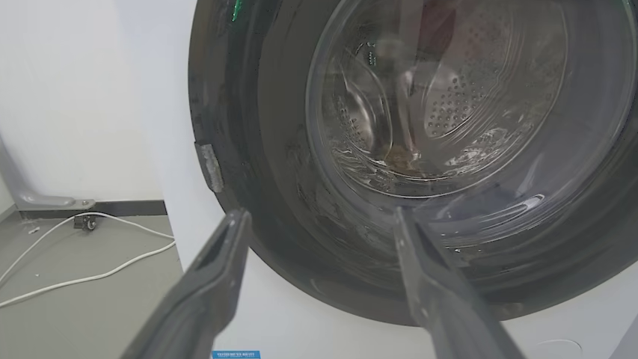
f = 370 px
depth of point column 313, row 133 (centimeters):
35.9
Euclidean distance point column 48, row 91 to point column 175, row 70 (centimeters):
81.5
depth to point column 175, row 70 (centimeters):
32.2
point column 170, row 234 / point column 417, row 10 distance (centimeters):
91.8
